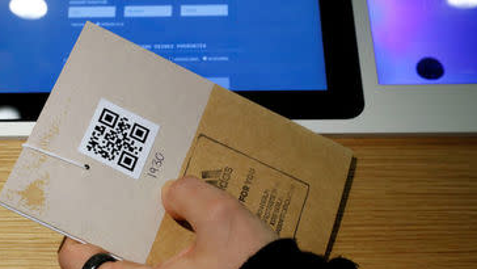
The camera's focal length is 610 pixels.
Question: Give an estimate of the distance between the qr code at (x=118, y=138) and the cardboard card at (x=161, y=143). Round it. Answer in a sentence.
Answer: It's about 1 inch.

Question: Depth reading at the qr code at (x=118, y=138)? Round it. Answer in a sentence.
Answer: Its depth is about 12 inches.

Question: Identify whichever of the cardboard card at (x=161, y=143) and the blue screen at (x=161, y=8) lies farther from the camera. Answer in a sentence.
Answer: The blue screen is more distant.

